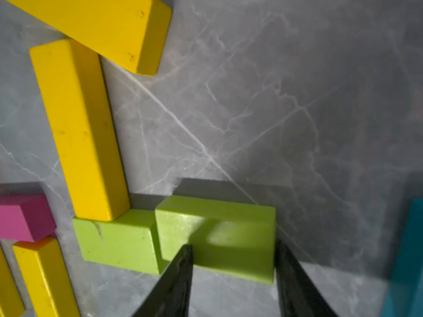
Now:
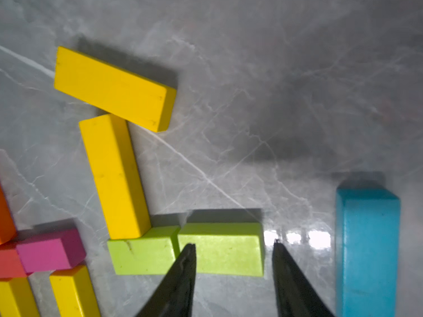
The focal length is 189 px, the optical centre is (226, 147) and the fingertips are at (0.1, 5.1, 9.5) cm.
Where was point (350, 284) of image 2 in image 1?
out of view
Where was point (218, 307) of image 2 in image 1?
[208, 316]
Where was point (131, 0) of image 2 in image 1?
out of view
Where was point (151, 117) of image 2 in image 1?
[128, 48]
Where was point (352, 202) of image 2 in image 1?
out of view
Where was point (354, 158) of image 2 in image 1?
out of view
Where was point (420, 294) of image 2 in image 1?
out of view
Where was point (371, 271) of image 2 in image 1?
out of view
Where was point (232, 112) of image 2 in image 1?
[256, 54]
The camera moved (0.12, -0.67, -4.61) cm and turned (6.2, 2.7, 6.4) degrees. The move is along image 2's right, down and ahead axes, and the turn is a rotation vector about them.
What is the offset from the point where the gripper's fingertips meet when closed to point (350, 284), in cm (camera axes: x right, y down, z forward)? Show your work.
Match in image 1: out of view, so can't triangulate
Depth ≈ 11.6 cm
Right of the camera ≈ 7.6 cm
Down from the camera ≈ 7.8 cm
Offset = (right, down, depth) - fingertips = (7.6, 7.8, 11.6) - (0.1, 5.1, 9.5) = (7.5, 2.7, 2.1) cm
Between the fingers? no
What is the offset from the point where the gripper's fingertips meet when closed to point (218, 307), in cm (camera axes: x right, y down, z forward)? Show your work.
Match in image 1: (208, 316)
Lens distortion: small
Without the rotation = (208, 316) rotated by (-6.2, -2.7, -6.4) degrees = (219, 359)
Parallax in y = 359 - 307 = 52 px
Pixels from centre = 359 - 147 = 212 px
Depth = (focal length · move down - pixels from centre · move ahead) / parallax = (189 · (-0.67) - 212 · (-4.61)) / 52 = (-126.63 - (-977.32)) / 52 = 850.69 / 52 = 16.4 cm
Right of the camera ≈ -0.7 cm
Down from the camera ≈ 13.0 cm
Offset = (right, down, depth) - fingertips = (-0.7, 13.0, 16.4) - (0.1, 5.1, 9.5) = (-0.8, 7.9, 6.9) cm
Between the fingers? no
